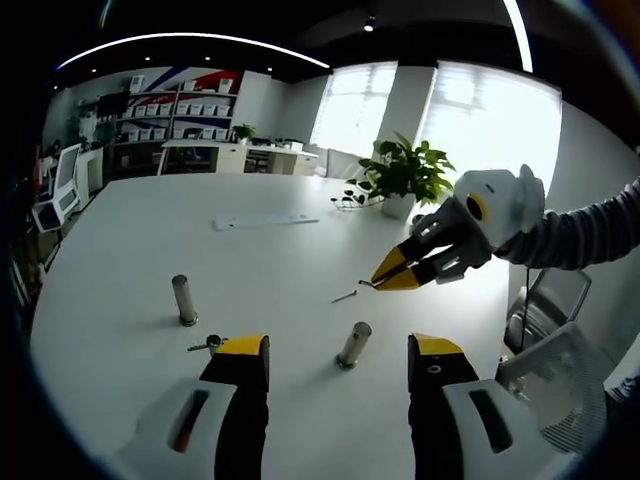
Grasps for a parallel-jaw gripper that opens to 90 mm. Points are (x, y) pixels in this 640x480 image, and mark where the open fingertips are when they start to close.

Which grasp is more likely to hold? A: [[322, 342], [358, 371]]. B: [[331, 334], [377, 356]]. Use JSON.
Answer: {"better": "B", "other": "misses"}

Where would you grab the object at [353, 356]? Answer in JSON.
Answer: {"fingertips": [[337, 336], [370, 353]]}

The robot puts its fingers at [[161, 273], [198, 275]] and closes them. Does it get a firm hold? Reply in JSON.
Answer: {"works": false, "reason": "misses"}

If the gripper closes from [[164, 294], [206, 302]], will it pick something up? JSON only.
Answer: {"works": true}

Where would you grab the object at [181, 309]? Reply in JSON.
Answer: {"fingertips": [[168, 303], [199, 297]]}

